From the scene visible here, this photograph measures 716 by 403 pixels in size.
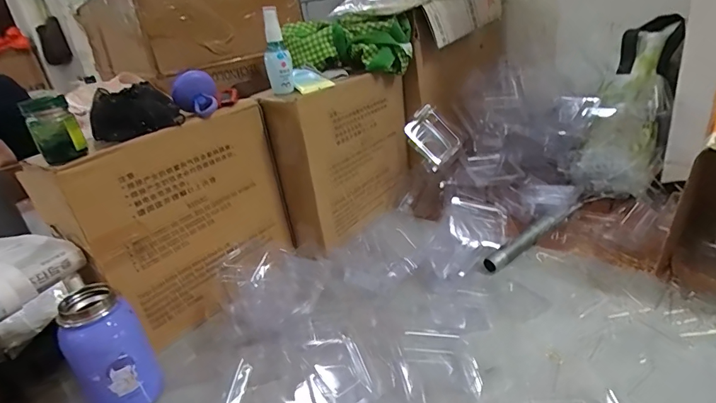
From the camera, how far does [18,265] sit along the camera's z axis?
0.485 metres

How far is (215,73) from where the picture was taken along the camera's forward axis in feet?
2.608

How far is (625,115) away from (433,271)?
0.443 meters

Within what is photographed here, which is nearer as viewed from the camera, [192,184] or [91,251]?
[91,251]

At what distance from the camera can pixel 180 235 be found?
56.5 centimetres

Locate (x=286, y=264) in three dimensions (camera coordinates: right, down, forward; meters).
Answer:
(-0.097, 0.085, 0.578)

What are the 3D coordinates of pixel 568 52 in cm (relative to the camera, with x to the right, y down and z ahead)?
(46.7, -33.1, 94.2)

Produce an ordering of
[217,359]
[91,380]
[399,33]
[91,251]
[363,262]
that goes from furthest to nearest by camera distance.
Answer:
[399,33], [363,262], [217,359], [91,251], [91,380]

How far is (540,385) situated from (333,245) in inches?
14.58

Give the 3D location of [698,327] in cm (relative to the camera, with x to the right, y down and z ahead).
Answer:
(38.7, 14.3, 48.3)

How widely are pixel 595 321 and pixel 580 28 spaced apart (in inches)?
26.57

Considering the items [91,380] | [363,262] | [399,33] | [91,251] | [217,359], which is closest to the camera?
[91,380]

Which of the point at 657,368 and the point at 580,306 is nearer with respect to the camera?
the point at 657,368

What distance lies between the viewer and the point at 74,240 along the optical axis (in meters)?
0.511

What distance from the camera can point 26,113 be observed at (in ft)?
1.438

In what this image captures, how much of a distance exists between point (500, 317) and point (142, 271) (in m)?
0.453

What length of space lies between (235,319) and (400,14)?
1.806ft

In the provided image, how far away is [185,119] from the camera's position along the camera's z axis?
0.552 meters

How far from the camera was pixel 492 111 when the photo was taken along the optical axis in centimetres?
78.4

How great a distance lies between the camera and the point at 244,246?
2.148ft

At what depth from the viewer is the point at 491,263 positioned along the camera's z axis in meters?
0.616
